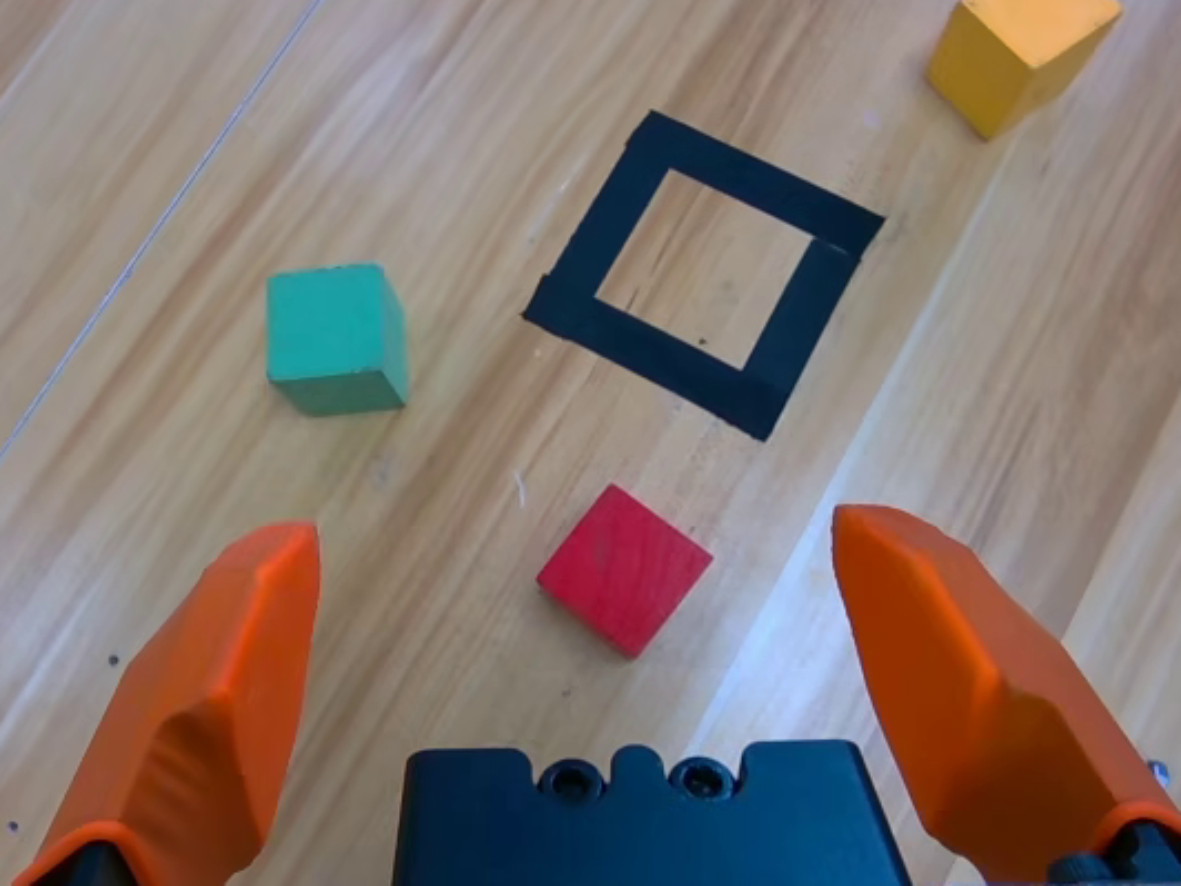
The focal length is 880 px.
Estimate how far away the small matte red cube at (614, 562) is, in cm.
27.0
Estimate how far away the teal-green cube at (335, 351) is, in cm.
32.5
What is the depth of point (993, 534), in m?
0.30
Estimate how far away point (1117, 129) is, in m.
0.33
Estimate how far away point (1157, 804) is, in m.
0.08
